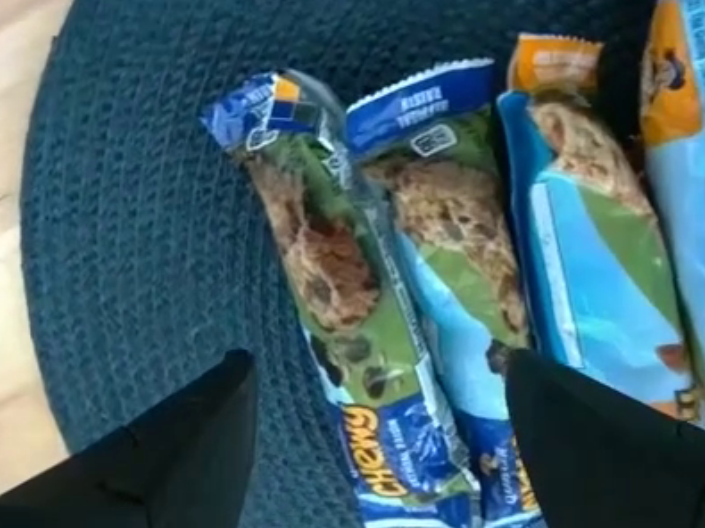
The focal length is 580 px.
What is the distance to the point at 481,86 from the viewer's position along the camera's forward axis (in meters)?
0.145

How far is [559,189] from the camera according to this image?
5.29 inches

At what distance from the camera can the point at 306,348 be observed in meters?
0.166

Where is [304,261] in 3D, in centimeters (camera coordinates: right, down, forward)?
(-1.2, -0.1, 14.0)

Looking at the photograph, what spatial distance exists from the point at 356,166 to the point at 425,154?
17 mm

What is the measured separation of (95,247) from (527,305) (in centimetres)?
11.5

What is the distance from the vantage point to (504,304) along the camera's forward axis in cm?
14.3

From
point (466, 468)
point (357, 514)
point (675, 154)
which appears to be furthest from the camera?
point (357, 514)

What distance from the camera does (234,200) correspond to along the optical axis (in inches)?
6.15

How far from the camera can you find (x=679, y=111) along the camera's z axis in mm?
129

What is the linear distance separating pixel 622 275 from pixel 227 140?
98 millimetres

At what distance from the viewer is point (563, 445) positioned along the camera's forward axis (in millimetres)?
86

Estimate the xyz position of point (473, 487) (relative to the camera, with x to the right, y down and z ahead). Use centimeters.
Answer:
(3.2, 5.9, 15.2)

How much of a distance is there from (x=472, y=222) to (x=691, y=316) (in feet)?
0.178

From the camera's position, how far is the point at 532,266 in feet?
0.459

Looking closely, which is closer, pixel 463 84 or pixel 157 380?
pixel 463 84

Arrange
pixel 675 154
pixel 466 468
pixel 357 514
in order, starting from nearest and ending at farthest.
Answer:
pixel 675 154
pixel 466 468
pixel 357 514

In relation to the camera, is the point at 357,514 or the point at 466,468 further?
the point at 357,514

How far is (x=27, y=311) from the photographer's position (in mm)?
163

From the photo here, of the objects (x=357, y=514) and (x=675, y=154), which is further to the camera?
(x=357, y=514)

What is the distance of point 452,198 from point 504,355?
4.1 centimetres

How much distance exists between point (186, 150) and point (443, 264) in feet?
0.240

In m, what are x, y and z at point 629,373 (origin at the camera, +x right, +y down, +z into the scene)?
(0.065, 0.026, 0.136)
